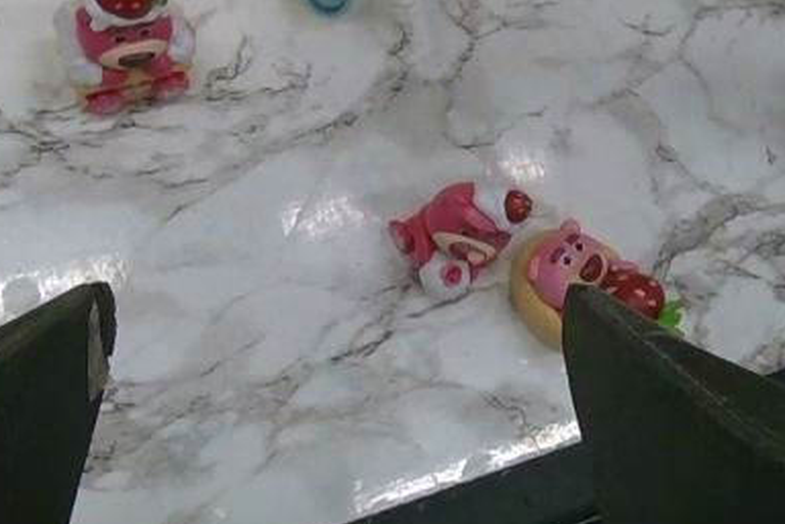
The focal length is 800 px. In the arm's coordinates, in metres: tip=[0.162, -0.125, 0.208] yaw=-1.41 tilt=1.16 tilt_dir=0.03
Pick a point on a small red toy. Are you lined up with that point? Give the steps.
Small red toy: at (467, 226)
Where the gripper would land, going straight down: (221, 369)
Gap right in the picture ≈ 0.091 m
Gap up in the picture ≈ 0.055 m
Picture right, in the arm's axes = (cos(yaw), sin(yaw)) = (cos(-1.41), sin(-1.41)) = (0.160, -0.987)
Picture up, in the arm's axes = (-sin(yaw), cos(yaw)) = (0.987, 0.160)
Move = gap right × picture right + gap up × picture up = 0.091 × (0.160, -0.987) + 0.055 × (0.987, 0.160) = (0.069, -0.081) m
Target = tip + move = (0.162, -0.125) + (0.069, -0.081) = (0.231, -0.206) m
Distance to move = √(0.069² + (-0.081)²) = 0.106 m
Lined up (within 0.02 m)? 0.106 ≥ 0.02, so no
